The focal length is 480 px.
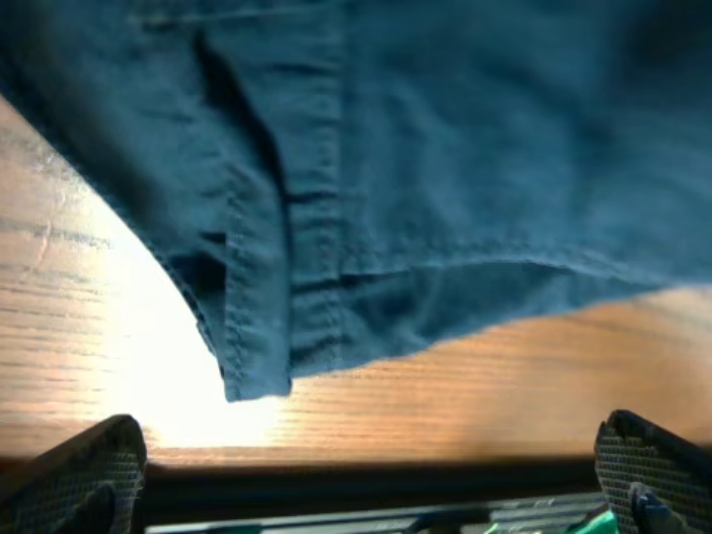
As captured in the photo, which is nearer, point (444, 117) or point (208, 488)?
point (444, 117)

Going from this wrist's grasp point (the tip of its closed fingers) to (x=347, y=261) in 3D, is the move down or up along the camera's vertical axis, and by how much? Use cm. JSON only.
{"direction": "up", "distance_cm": 3.5}

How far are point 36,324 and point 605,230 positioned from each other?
154mm

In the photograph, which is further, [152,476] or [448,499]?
[448,499]

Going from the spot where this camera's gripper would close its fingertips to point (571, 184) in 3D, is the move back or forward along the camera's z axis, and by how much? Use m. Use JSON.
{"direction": "forward", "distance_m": 0.022}

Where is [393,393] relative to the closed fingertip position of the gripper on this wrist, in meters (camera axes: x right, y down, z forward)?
(0.013, 0.016, 0.092)

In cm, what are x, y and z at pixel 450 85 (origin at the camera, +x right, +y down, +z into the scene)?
(1.9, -3.7, 9.7)

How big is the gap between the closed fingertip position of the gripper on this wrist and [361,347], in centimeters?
2.6

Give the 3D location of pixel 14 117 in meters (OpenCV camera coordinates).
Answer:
(-0.064, -0.028, 0.092)

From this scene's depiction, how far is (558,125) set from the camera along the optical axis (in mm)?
107

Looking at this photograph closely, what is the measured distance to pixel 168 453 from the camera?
188mm

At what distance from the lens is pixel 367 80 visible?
0.302 feet

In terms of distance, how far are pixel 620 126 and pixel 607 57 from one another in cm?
1.7

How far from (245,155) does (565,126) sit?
0.07 metres

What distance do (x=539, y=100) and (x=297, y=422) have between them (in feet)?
0.47

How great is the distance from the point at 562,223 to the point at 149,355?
0.12 metres

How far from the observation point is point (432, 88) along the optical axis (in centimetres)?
9.7

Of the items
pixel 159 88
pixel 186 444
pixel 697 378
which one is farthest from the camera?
pixel 697 378

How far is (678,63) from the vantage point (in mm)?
102

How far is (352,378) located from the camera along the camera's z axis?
174mm

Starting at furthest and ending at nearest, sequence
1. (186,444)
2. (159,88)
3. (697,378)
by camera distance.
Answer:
(697,378) → (186,444) → (159,88)

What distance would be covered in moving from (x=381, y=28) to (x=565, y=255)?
0.08 m

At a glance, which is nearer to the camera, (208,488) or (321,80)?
(321,80)

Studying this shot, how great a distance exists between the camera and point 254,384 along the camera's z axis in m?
0.11

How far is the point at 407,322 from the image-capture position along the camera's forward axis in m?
0.12

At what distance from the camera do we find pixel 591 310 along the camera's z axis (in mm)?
171

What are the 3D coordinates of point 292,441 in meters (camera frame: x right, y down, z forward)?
(-0.026, 0.072, 0.200)
